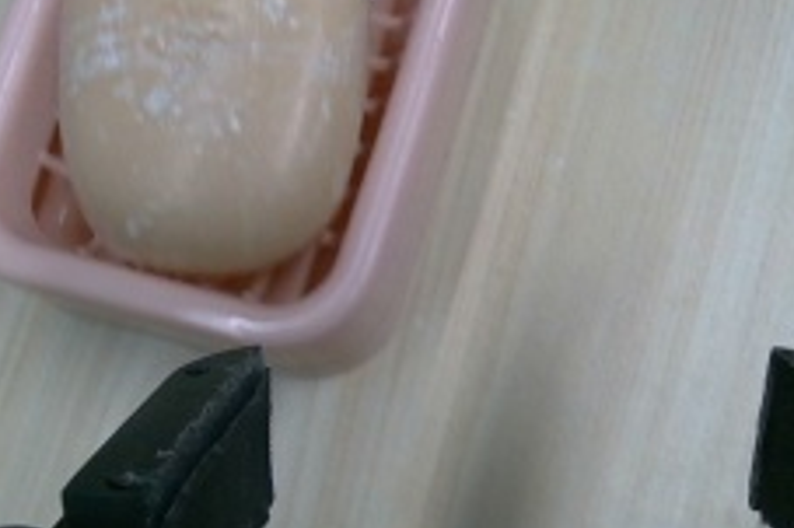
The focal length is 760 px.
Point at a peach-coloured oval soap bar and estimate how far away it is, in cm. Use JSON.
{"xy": [215, 15], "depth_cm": 13.2}
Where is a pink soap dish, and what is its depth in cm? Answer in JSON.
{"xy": [316, 305], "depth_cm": 13.5}
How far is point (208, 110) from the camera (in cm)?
13.0
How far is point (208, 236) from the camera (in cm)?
13.3
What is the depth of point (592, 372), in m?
0.17
